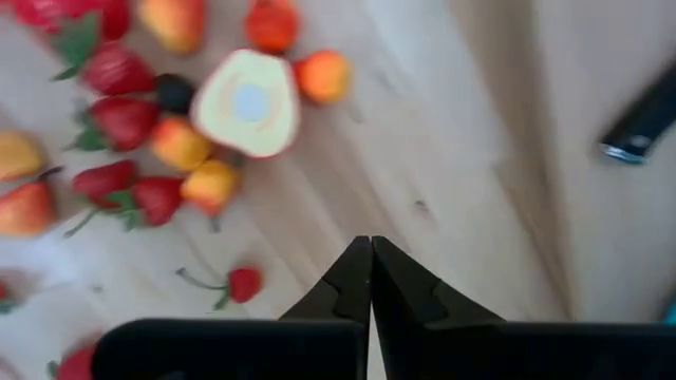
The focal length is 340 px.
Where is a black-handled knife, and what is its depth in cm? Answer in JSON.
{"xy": [627, 143], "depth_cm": 16.8}
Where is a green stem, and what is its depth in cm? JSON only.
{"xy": [69, 232], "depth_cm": 22.7}
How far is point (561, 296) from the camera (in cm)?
25.2
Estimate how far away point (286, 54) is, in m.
0.205
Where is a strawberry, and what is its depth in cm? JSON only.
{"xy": [118, 120], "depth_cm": 18.8}
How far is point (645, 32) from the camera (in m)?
0.166
